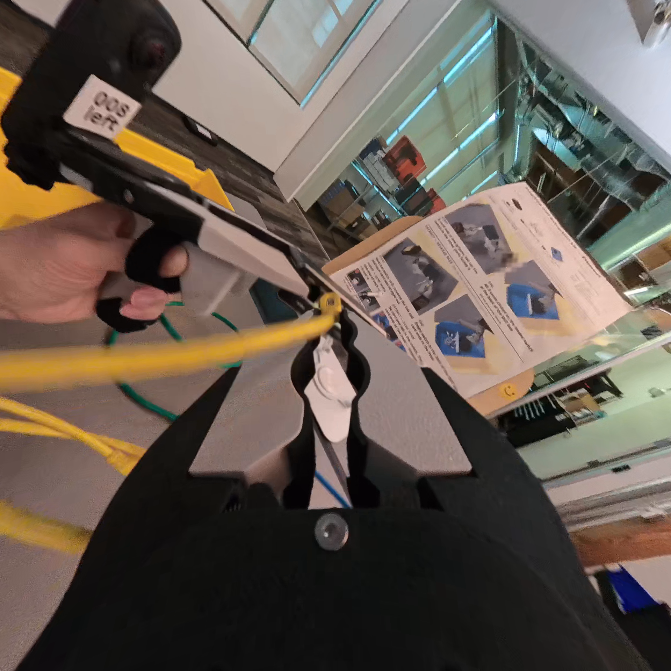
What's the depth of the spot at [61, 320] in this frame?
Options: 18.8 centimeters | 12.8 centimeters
18.8 centimeters
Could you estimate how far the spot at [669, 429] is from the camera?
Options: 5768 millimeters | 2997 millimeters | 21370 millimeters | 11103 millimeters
2997 millimeters
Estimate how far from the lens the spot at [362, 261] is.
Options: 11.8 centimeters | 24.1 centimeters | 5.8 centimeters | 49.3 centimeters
49.3 centimeters
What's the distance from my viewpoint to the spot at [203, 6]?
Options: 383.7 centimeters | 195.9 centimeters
195.9 centimeters
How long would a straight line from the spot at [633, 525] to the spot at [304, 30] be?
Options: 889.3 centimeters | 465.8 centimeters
465.8 centimeters
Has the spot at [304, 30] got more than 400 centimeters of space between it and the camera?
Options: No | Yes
No
